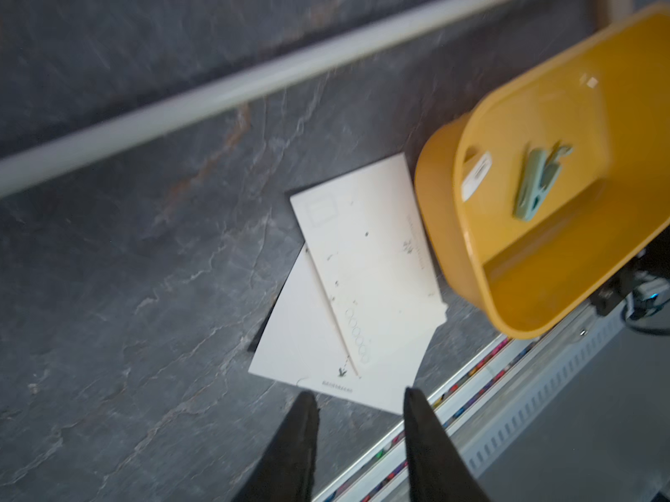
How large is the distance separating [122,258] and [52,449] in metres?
0.116

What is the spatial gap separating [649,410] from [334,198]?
0.589 metres

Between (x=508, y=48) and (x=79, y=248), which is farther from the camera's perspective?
(x=508, y=48)

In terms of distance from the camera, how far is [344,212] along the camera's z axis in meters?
0.204

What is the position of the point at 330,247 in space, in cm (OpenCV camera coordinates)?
(-0.2, -0.3, 20.5)

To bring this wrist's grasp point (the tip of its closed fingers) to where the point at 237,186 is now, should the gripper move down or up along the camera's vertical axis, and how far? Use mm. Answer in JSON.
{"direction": "up", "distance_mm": 88}

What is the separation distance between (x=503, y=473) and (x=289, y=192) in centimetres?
38.3

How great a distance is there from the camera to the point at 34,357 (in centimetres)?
17.2

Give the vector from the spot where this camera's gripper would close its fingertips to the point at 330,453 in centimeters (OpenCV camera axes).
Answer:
(-1.0, 11.2, 14.7)

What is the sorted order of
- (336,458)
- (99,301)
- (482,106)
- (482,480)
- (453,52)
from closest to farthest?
(482,106), (99,301), (453,52), (336,458), (482,480)

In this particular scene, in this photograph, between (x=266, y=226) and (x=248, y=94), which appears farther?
(x=266, y=226)

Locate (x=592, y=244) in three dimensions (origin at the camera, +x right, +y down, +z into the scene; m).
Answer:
(0.230, -0.005, 0.235)

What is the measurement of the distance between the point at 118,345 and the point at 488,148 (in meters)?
0.298

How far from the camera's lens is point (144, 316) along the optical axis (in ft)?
0.602

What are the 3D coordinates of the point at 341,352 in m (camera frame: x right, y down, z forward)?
(0.006, 0.074, 0.224)

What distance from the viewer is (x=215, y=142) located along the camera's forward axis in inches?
6.97

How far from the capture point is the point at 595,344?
0.333 metres

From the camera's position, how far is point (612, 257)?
0.217m

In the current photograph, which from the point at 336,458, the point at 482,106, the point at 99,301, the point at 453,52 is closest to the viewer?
the point at 482,106

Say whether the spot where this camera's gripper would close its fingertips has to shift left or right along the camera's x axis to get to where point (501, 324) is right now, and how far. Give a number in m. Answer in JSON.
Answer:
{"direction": "right", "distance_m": 0.105}

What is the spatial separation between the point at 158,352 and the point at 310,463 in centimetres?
15.5

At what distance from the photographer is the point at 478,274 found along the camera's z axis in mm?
171

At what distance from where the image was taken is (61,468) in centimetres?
18.6

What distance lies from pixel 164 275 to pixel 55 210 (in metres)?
0.060

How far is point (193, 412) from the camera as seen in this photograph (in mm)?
203

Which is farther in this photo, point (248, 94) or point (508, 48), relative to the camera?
point (508, 48)

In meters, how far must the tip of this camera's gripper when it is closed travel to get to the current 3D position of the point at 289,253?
0.122
